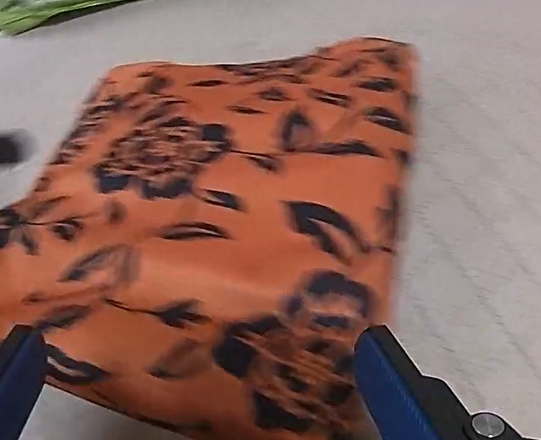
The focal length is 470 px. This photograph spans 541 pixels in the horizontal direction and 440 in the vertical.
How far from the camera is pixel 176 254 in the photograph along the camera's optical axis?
214 millimetres

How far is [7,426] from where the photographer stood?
0.078 m

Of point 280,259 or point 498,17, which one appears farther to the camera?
point 498,17

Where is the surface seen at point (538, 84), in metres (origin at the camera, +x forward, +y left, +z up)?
(0.329, -0.224, 0.105)

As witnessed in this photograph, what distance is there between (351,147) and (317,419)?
14.2cm

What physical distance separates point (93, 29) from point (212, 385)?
579 mm

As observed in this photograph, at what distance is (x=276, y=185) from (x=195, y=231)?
0.151 feet

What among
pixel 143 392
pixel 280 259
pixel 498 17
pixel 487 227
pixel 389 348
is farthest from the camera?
pixel 498 17

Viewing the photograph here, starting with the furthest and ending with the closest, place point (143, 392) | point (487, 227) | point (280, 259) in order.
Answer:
point (487, 227)
point (280, 259)
point (143, 392)

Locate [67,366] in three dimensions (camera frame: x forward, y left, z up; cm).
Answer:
(17.9, 8.4, -6.3)

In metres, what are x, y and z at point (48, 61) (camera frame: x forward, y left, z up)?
(0.539, 0.285, 0.208)

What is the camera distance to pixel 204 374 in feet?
0.548

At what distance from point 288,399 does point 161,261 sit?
0.090 m

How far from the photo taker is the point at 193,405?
16.2 cm

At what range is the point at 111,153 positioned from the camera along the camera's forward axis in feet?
0.938

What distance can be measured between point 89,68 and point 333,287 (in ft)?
1.407

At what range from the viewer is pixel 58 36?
604 mm

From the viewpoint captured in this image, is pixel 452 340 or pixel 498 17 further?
pixel 498 17

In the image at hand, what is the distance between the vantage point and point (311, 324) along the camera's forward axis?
0.583 feet

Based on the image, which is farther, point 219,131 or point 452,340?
point 219,131

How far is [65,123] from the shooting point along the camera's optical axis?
1.327 ft

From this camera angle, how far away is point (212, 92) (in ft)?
1.008

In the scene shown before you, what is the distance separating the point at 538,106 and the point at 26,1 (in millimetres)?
698
